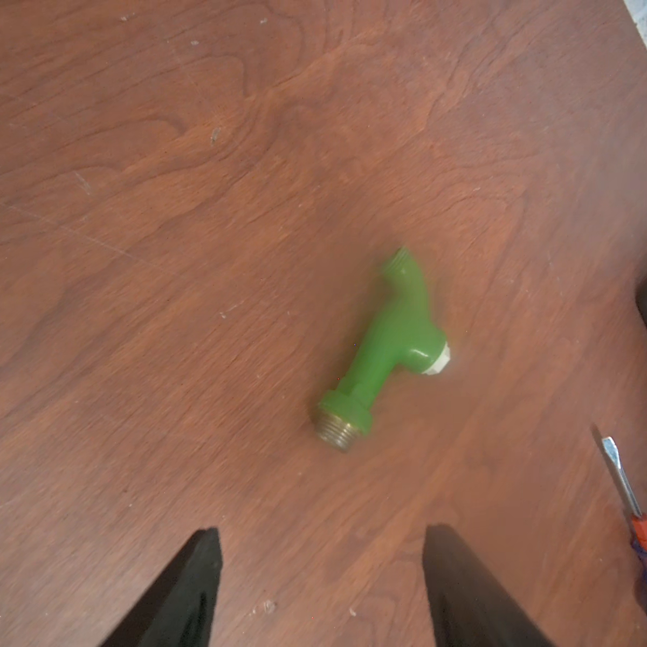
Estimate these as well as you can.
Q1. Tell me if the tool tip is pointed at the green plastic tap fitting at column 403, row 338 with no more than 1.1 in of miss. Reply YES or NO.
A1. NO

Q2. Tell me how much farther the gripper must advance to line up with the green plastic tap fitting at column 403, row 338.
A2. Around 102 mm to go.

